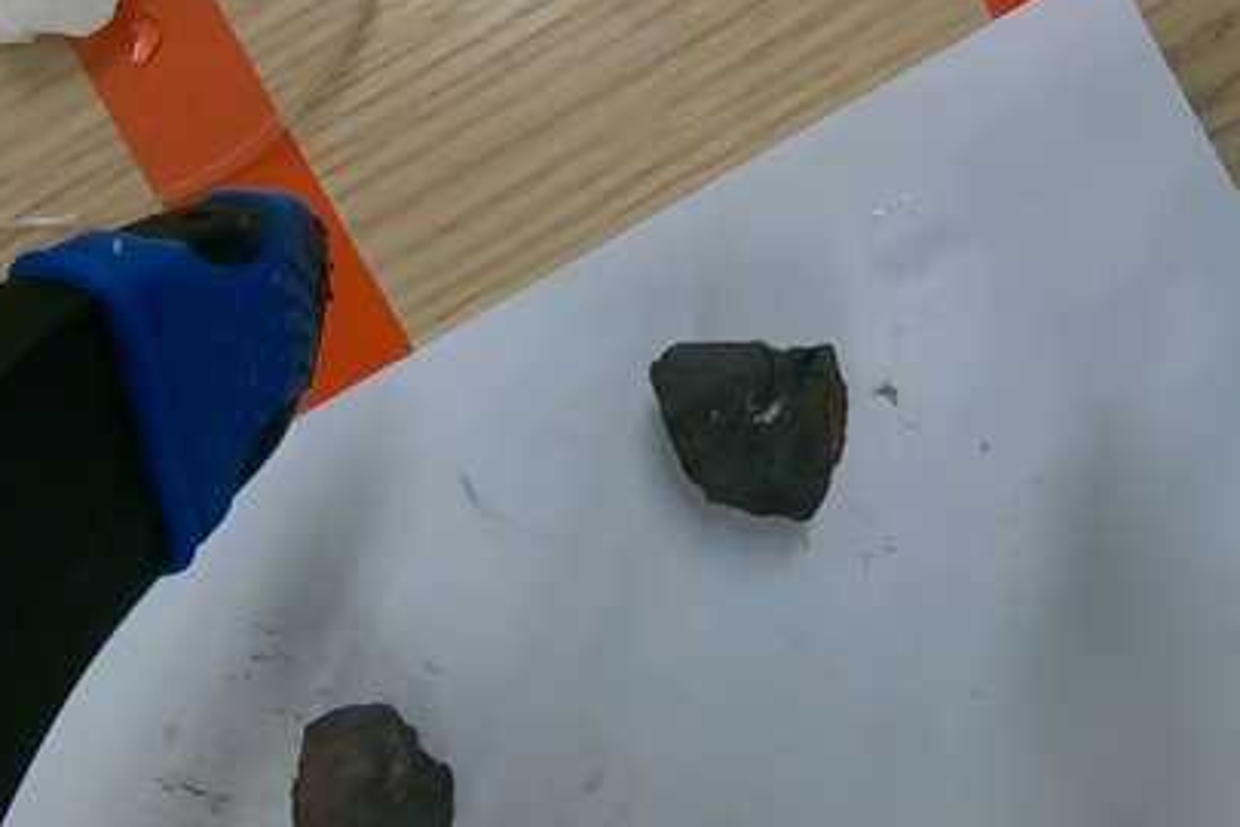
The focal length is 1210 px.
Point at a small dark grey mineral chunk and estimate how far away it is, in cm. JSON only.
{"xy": [751, 411], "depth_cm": 15.0}
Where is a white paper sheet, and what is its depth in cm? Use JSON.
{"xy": [1070, 687], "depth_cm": 17.0}
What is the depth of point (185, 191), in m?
0.162
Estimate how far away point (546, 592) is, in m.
0.163
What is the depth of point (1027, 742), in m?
0.168
